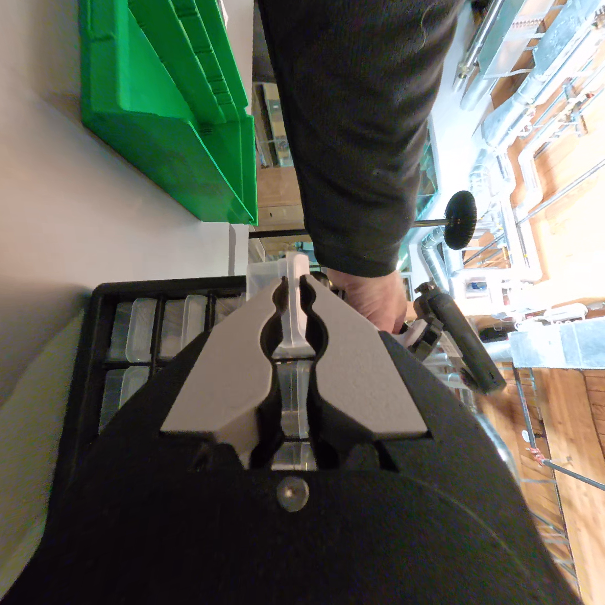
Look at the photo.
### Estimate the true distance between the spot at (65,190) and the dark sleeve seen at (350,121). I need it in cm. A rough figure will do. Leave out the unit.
24

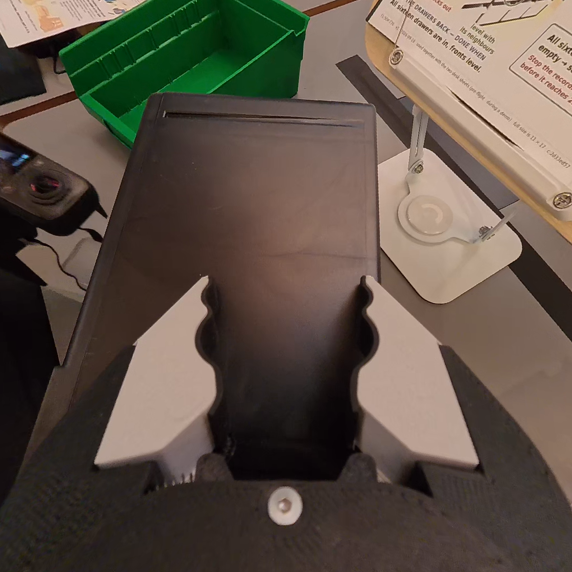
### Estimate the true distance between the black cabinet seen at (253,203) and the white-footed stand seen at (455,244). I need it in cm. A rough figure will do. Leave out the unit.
34

